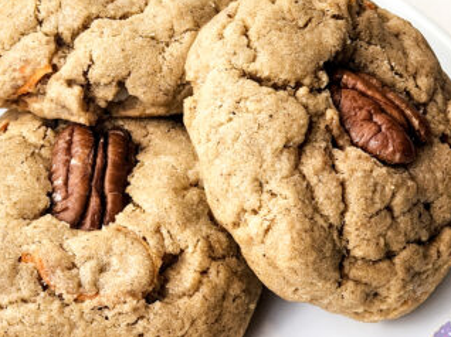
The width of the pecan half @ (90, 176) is 1.9 centimeters.
